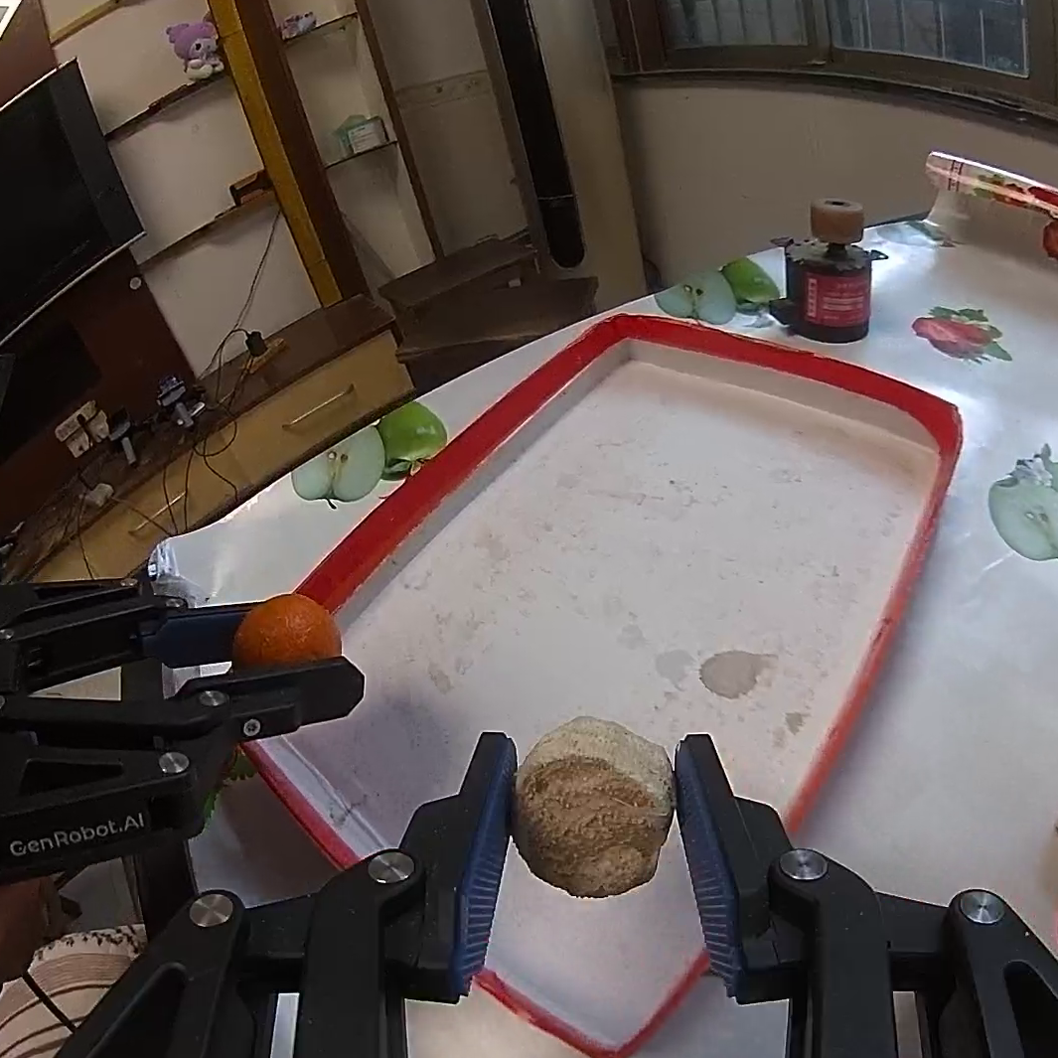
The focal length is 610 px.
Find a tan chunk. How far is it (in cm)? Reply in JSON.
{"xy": [593, 820], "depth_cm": 9.9}
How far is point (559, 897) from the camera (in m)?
0.17
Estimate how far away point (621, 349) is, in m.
0.34
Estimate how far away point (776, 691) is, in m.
0.21
